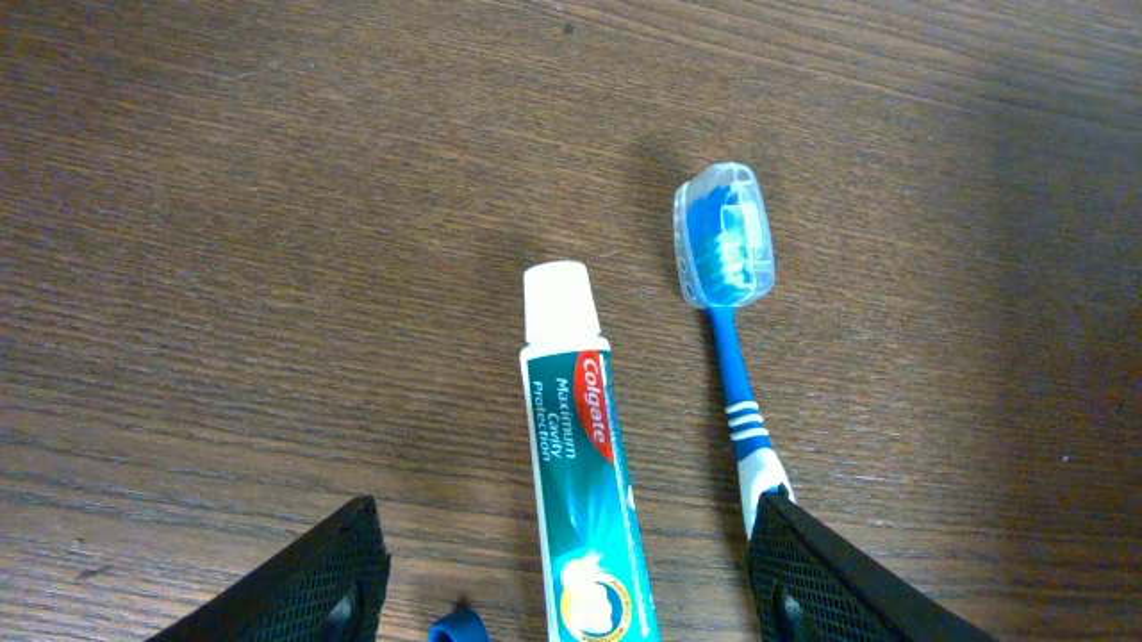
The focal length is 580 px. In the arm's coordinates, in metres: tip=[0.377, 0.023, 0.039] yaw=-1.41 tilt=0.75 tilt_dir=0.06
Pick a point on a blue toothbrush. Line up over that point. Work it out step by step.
Blue toothbrush: at (723, 241)
Going straight down, the gripper lands at: (553, 519)
Gap right in the picture ≈ 0.042 m
Gap up in the picture ≈ 0.066 m
Picture right, in the arm's axes = (cos(yaw), sin(yaw)) = (cos(-1.41), sin(-1.41)) = (0.160, -0.987)
Picture up, in the arm's axes = (-sin(yaw), cos(yaw)) = (0.987, 0.160)
Move = gap right × picture right + gap up × picture up = 0.042 × (0.160, -0.987) + 0.066 × (0.987, 0.160) = (0.072, -0.031) m
Goal = tip + move = (0.377, 0.023) + (0.072, -0.031) = (0.449, -0.008) m
Length of the move = √(0.072² + (-0.031)²) = 0.078 m
Lined up to begin with (within 0.02 m)? 0.078 ≥ 0.02, so no
